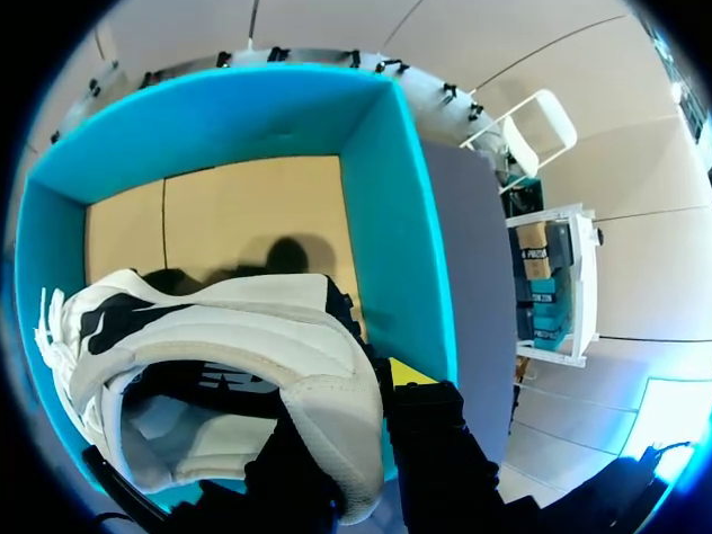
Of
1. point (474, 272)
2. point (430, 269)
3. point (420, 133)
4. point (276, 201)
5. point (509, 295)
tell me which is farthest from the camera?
point (420, 133)

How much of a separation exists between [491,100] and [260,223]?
2159mm

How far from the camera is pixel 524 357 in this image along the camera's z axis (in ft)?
3.834

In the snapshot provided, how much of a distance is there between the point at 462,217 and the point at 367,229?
0.191 m

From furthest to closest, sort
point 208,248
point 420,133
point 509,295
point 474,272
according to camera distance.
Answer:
point 420,133 → point 509,295 → point 474,272 → point 208,248

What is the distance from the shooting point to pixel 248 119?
0.155 m

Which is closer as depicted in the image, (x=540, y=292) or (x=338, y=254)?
(x=338, y=254)

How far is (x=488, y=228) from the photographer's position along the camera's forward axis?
14.01 inches

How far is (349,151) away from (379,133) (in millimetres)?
66

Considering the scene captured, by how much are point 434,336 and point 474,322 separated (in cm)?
22.6

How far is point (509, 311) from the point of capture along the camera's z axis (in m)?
0.370

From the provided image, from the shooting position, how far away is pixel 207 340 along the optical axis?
6.9 centimetres

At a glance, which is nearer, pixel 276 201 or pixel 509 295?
pixel 276 201

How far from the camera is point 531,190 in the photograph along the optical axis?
1.386 meters

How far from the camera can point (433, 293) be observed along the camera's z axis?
14.8 cm

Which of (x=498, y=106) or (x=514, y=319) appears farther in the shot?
(x=498, y=106)

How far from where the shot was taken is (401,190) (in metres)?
0.162

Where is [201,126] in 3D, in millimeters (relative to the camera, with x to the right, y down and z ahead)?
(-130, -115, 139)

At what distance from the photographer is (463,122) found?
4.953 feet

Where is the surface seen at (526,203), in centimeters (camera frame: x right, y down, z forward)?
(126.8, -49.2, 139.9)

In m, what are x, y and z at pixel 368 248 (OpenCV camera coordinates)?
(0.012, -0.018, 0.225)

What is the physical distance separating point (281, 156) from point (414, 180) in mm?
165

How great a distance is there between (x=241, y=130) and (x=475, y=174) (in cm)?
36.6
